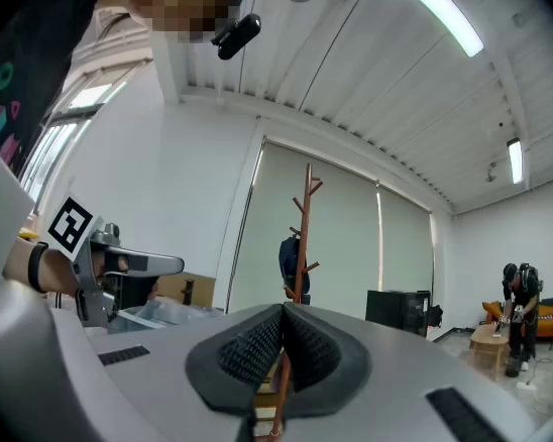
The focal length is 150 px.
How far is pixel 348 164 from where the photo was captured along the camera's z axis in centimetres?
195.7

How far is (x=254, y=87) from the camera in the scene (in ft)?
4.85

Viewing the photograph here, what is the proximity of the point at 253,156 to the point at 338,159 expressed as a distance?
115.7 cm

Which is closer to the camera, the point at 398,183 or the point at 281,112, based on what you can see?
the point at 281,112

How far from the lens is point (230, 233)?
4.399 feet

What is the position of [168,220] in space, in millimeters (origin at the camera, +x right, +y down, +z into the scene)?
(-974, -11, 1214)

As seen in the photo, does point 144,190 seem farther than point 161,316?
Yes

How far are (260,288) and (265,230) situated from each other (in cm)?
57.8

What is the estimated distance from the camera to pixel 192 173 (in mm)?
1351

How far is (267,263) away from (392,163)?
2.36 metres

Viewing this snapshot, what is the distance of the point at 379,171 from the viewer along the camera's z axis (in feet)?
6.67

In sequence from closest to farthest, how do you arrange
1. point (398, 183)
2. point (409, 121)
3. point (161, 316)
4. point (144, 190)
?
point (161, 316), point (144, 190), point (409, 121), point (398, 183)

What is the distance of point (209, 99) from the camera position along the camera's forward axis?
147.9cm

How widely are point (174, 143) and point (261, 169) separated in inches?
39.58

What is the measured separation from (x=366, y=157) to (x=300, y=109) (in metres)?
1.16

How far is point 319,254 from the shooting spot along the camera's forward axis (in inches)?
64.13

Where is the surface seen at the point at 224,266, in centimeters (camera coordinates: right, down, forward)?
(-45.9, 40.2, 127.4)

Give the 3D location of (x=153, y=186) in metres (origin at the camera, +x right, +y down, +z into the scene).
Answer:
(-1.173, -0.341, 1.231)

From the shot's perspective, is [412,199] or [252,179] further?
[412,199]

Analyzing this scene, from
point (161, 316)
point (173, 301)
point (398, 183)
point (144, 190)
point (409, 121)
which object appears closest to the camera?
point (161, 316)

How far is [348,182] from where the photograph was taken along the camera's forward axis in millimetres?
1997

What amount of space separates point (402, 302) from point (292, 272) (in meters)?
0.88

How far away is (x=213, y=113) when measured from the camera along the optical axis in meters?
1.54
